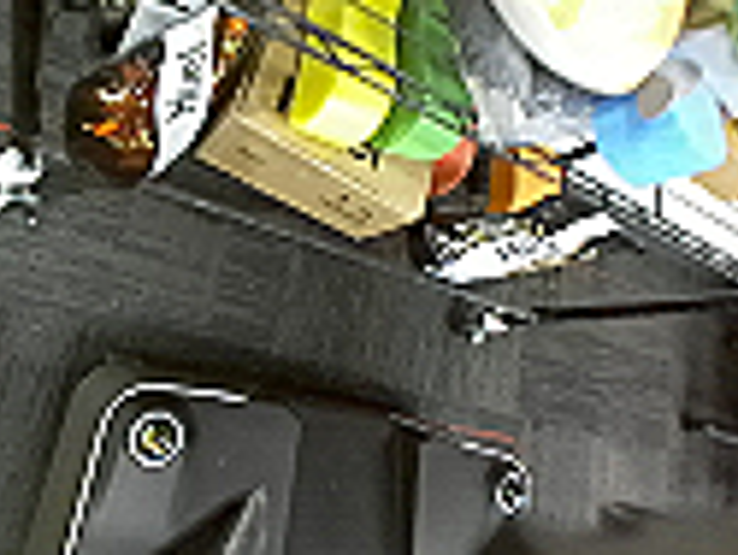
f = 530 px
In camera coordinates, the spot at pixel <729, 428> has a depth of 1485 millimetres.
Of the small rack wheel at <8, 180> and the white label at <185, 97>, the camera is closer to the white label.
In the comparison between the spot at pixel <8, 469> and the spot at pixel <126, 221>, the closer to the camera is the spot at pixel <8, 469>.
From the viewpoint of this photo, the spot at pixel <652, 463> is 1453 millimetres away.
